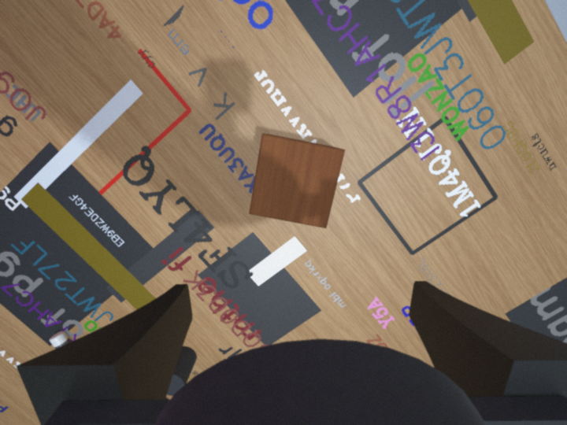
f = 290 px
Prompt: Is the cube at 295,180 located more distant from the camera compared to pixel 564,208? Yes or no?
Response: no

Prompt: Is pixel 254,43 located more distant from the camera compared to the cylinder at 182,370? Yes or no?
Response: no

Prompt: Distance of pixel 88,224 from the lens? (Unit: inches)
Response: 10 in

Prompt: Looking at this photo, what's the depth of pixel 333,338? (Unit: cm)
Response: 29 cm

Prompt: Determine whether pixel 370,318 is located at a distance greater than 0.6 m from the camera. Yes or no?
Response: no

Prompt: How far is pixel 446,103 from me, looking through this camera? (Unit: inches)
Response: 9 in

